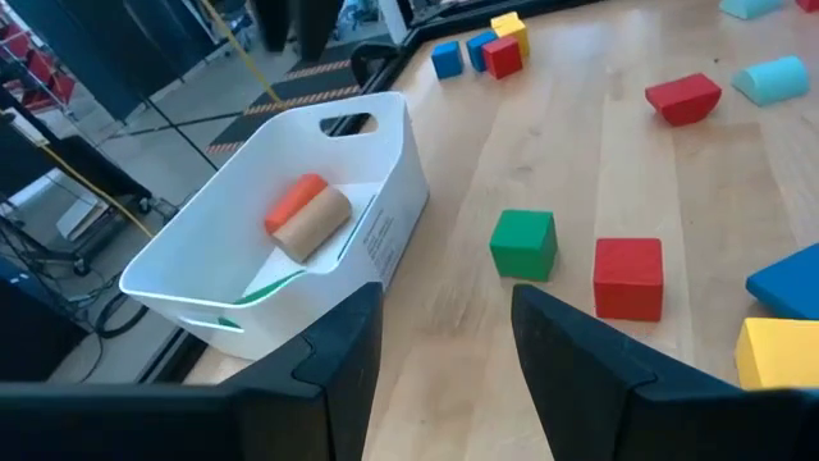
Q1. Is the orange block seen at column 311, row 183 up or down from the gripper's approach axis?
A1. Down.

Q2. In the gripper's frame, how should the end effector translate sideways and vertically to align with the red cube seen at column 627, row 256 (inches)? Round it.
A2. To center the red cube seen at column 627, row 256 on the tool axis, the gripper moves 4 inches to the right and 1 inch down.

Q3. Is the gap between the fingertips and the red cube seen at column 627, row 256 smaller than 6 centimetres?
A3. No.

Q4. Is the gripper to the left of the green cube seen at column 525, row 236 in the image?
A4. Yes.

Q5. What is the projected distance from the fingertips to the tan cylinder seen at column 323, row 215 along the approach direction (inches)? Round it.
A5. About 8 inches.

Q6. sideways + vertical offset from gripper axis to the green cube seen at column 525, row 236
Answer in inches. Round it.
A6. Right 2 inches; down 1 inch.

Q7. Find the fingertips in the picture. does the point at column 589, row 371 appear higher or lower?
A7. In the picture, the point at column 589, row 371 appears lower than the fingertips.

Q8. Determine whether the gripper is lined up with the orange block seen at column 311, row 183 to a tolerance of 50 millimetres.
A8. No.

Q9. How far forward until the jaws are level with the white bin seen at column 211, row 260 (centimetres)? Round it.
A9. About 18 centimetres.

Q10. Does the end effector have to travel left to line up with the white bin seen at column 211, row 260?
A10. Yes.

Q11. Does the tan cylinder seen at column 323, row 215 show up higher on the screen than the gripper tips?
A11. Yes.

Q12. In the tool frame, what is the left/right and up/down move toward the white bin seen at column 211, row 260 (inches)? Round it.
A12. Shift 6 inches to the left and 3 inches down.

